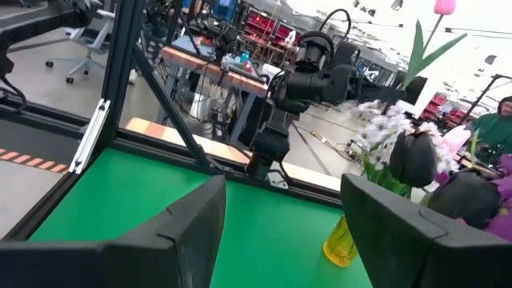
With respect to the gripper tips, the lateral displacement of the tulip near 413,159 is 10.9 centimeters to the right.
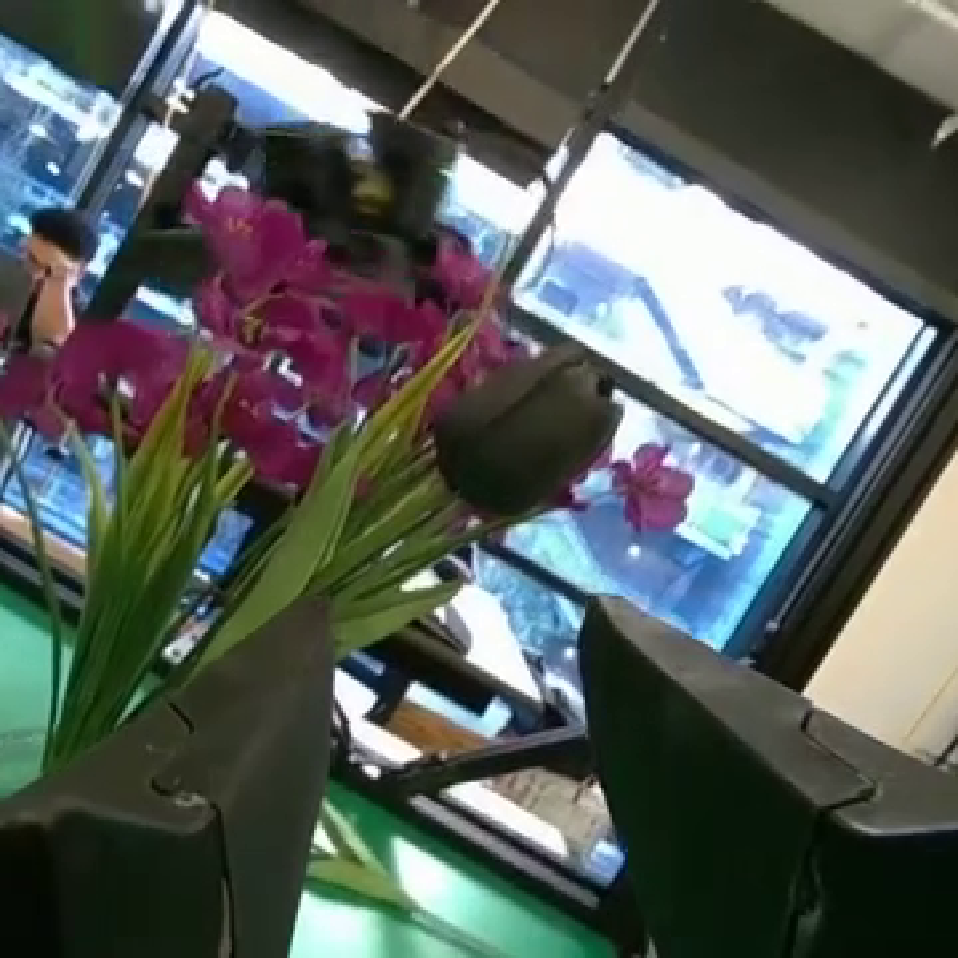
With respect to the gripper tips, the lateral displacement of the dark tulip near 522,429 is 2.5 centimeters to the right.
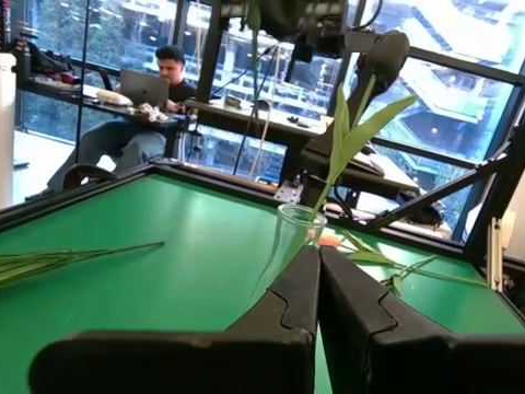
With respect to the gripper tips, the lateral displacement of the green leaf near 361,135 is 5.5 centimeters to the right.
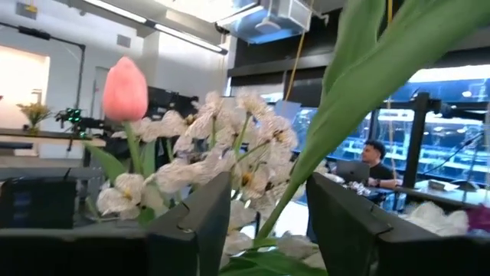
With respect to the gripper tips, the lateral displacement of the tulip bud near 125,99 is 10.6 centimeters to the left.
